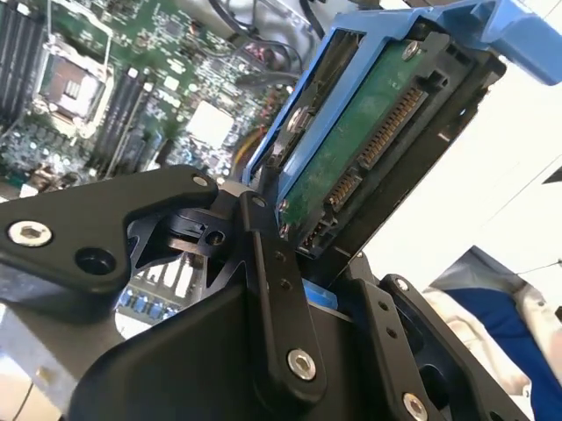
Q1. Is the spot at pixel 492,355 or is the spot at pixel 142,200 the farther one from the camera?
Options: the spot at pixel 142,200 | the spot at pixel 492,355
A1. the spot at pixel 492,355

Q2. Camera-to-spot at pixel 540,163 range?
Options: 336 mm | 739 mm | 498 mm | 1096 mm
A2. 498 mm

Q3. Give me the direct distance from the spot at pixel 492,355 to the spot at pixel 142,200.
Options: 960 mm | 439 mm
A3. 960 mm

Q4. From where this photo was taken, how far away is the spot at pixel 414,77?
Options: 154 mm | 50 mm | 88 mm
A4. 88 mm

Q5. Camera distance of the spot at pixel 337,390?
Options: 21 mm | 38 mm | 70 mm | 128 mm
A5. 70 mm

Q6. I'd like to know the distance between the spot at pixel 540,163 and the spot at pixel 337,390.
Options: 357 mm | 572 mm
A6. 572 mm

